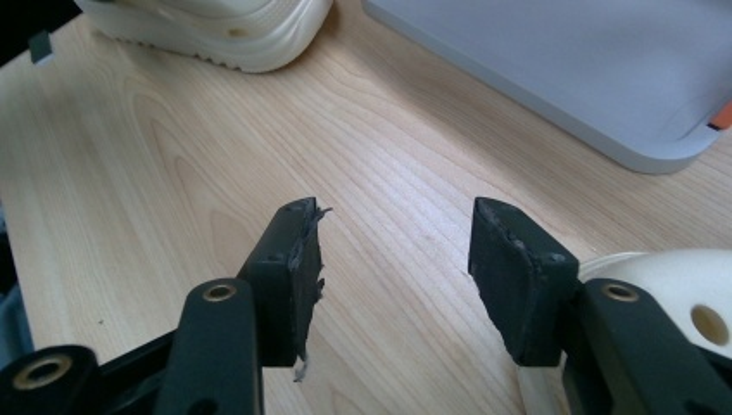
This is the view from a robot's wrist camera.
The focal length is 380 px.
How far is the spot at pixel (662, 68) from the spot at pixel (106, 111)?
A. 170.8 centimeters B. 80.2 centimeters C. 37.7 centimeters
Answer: C. 37.7 centimeters
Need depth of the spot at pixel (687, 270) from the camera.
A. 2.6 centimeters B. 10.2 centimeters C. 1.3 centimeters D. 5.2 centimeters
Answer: B. 10.2 centimeters
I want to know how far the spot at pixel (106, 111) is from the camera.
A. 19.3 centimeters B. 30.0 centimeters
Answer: B. 30.0 centimeters
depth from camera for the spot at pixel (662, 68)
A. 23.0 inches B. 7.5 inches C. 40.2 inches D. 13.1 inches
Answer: B. 7.5 inches
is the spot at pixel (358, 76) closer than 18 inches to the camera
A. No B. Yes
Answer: B. Yes
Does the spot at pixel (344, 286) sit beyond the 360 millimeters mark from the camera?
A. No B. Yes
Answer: A. No
